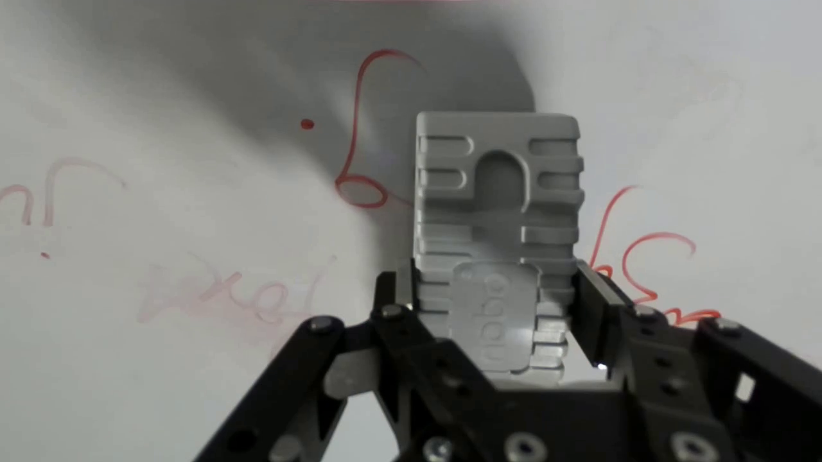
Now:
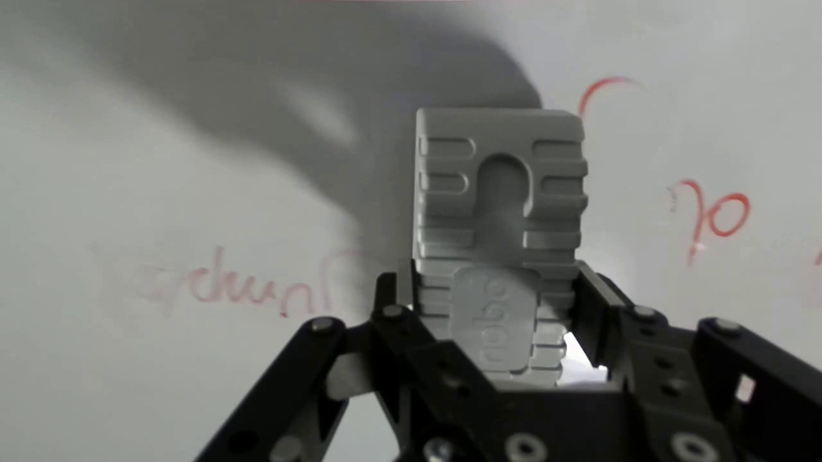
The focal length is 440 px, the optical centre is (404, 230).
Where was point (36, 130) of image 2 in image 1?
out of view
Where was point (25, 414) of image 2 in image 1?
out of view
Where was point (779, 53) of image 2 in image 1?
[546, 63]
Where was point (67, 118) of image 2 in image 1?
out of view
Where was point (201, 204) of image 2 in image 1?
out of view
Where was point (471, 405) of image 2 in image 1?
on the gripper
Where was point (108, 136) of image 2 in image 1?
out of view
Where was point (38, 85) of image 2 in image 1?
out of view
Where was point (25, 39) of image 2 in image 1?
out of view
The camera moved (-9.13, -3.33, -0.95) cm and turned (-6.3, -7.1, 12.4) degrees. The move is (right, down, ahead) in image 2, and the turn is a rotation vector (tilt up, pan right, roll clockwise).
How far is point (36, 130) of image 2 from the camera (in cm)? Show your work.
In image 1: out of view, so can't triangulate
Depth ≈ 18.4 cm
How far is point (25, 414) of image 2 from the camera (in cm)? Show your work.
In image 1: out of view, so can't triangulate
Depth ≈ 24.5 cm
